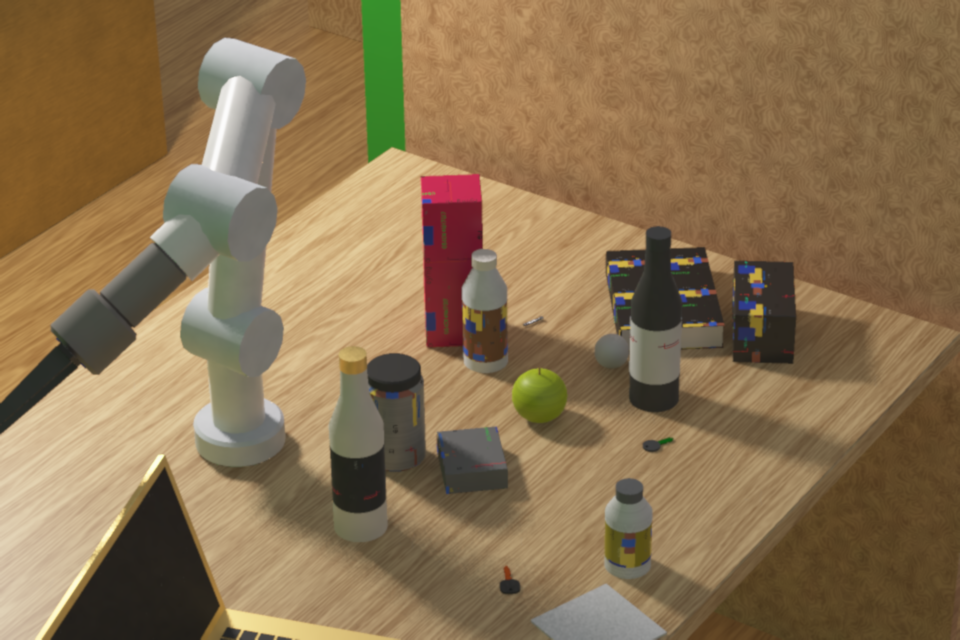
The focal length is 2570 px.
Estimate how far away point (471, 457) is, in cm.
293.5
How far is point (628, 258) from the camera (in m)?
3.29
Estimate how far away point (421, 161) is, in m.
3.58
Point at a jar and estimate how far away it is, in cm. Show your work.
Position in the image: (399, 408)
Edges: (392, 353), (406, 469)
Apparent size = √((406 - 392)² + (469 - 353)²) = 117 px
Physical size ≈ 13.6 cm
Depth = focal length · physical size / apparent size = 2570 · 13.6 / 117 = 298.7 cm
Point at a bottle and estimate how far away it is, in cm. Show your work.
Position in the image: (628, 531)
Edges: (628, 478), (628, 578)
Apparent size = 578 - 478 = 100 px
Physical size ≈ 11.4 cm
Depth = focal length · physical size / apparent size = 2570 · 11.4 / 100 = 293.0 cm
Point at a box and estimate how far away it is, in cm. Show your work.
Position in the image: (472, 460)
Edges: (440, 463), (504, 457)
Apparent size = √((504 - 440)² + (463 - 457)²) = 64 px
Physical size ≈ 7.3 cm
Depth = focal length · physical size / apparent size = 2570 · 7.3 / 64 = 293.1 cm
